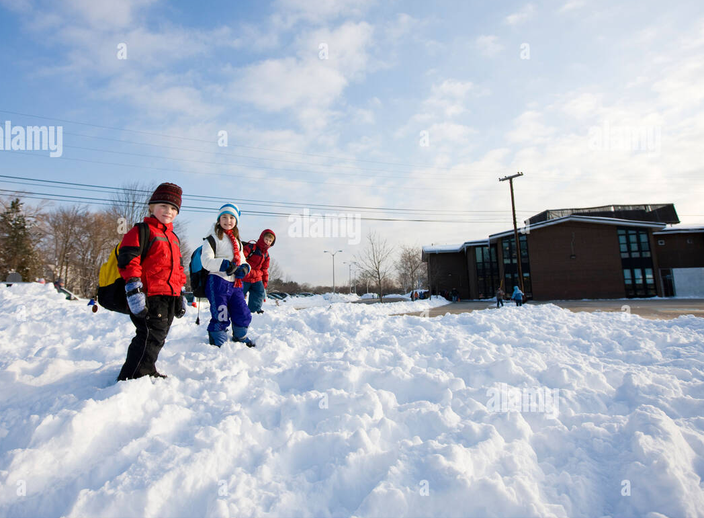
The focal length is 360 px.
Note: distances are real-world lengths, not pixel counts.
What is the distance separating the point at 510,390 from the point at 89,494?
3339 millimetres

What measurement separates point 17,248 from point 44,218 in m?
5.94

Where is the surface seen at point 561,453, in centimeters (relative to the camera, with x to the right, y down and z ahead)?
(144, 135, 264)

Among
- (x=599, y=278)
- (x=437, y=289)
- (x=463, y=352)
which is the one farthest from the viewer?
(x=437, y=289)

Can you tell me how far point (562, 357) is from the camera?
4.70 metres

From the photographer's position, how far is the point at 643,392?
353 cm

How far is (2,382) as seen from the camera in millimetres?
2977

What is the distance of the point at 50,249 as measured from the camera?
134 feet

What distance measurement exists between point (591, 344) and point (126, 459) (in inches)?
234

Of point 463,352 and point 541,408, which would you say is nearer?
point 541,408

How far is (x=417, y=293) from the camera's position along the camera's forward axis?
48853 mm

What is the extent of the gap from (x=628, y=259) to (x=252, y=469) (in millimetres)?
41328

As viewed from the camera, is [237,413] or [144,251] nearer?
[237,413]

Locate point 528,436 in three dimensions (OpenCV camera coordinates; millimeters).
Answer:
(1261, 1287, 2745)

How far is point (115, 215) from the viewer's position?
31.9m

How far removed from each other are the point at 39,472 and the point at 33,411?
32.3 inches

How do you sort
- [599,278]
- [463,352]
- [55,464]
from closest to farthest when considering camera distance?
1. [55,464]
2. [463,352]
3. [599,278]

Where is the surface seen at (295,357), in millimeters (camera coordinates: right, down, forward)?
(-725, 1238, 4502)

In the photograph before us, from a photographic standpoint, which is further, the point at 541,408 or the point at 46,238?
the point at 46,238

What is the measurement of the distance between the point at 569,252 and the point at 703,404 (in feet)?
119

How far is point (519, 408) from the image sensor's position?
315 centimetres

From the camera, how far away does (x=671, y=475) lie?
2282mm

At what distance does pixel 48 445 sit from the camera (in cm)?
212
